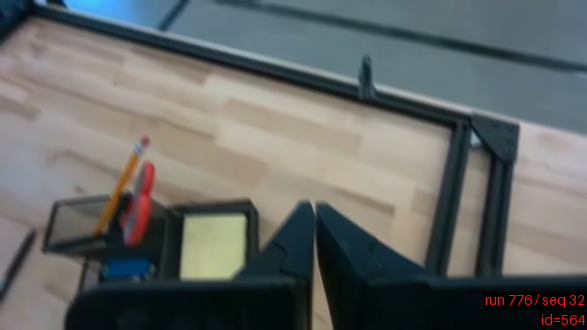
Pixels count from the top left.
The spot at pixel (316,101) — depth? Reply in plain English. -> The spot at pixel (316,101) sits about 474 millimeters away.
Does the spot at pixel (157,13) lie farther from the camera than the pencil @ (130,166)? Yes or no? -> yes
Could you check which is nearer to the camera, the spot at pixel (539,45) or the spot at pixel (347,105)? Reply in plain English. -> Going with the spot at pixel (347,105).
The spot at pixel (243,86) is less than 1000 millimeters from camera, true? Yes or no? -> yes
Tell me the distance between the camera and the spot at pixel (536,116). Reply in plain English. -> Roughly 1484 millimeters from the viewpoint.
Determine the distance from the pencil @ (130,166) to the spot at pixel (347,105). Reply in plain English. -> Roughly 314 millimeters in a straight line.
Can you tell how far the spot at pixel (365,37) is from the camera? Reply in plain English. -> Depth: 1808 millimeters.
